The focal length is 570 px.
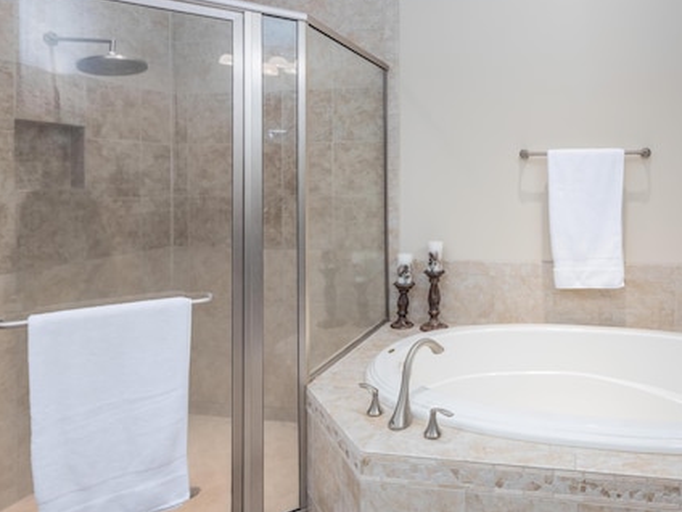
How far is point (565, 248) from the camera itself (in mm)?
2406

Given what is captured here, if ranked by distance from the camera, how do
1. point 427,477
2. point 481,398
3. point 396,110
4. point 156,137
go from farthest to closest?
point 396,110, point 481,398, point 156,137, point 427,477

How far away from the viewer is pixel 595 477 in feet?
4.16

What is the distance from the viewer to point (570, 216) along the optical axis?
7.84 ft

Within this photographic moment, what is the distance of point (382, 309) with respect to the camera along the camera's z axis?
108 inches

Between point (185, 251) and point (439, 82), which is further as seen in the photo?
point (439, 82)

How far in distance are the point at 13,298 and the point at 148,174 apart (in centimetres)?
48

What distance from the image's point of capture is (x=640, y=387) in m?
2.20

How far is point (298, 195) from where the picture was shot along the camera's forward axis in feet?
6.60

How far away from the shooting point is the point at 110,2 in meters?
1.67

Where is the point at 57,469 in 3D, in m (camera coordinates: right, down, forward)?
(-0.75, 0.57, 1.60)

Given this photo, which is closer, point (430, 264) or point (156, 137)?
point (156, 137)

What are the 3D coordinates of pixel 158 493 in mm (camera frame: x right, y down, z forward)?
(-536, 706, 1747)

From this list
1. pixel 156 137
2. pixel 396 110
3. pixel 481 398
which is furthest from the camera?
pixel 396 110

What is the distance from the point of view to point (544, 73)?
2.49 m

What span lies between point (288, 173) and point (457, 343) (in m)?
1.03

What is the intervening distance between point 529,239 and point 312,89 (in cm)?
120

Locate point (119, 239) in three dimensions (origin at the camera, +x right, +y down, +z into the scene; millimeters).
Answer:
(-629, -47, 1721)

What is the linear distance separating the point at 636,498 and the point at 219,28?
174 centimetres

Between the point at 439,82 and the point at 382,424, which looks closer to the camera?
the point at 382,424

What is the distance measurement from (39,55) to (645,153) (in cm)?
222

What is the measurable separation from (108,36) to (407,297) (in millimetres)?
1613

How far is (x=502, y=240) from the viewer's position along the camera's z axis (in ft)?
8.51
